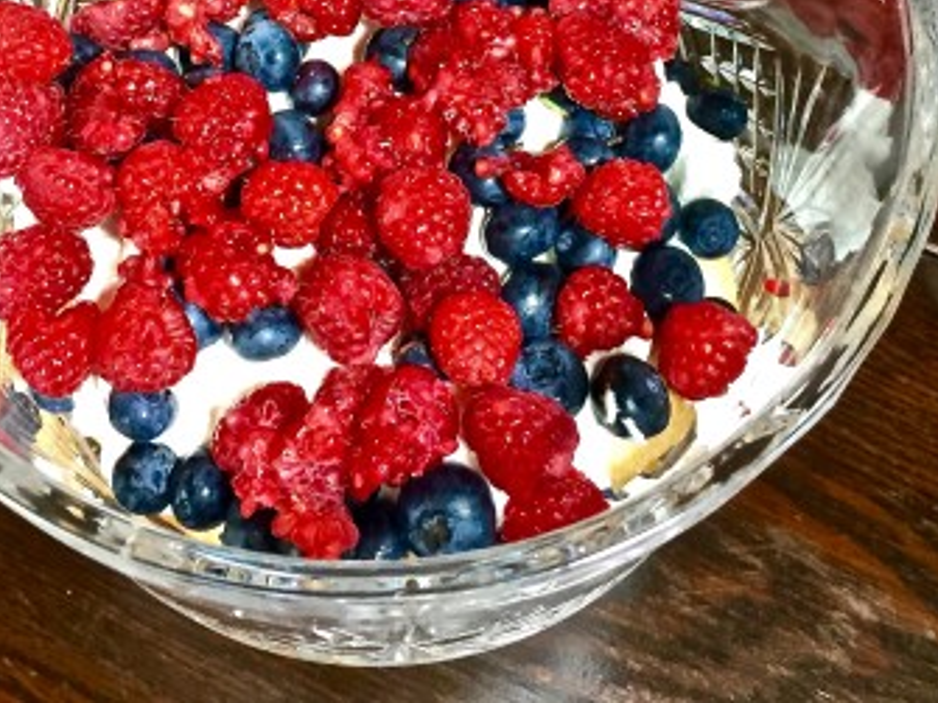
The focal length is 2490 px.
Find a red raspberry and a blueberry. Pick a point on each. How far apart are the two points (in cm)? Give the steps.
Red raspberry: pixel (401, 429), depth ≈ 41.7 cm
Blueberry: pixel (446, 511), depth ≈ 41.6 cm
Gap in the image plane ≈ 1.5 cm
Depth gap = 41.7 - 41.6 = 0.1 cm
Straight-line distance = √(gap in the image plane² + depth gap²) = √(1.5² + 0.1²) = 1.5 cm
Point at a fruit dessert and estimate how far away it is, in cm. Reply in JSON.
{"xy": [362, 205], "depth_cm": 45.2}
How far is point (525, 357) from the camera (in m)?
0.440
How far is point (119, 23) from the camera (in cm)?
47.5
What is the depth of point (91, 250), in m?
0.461
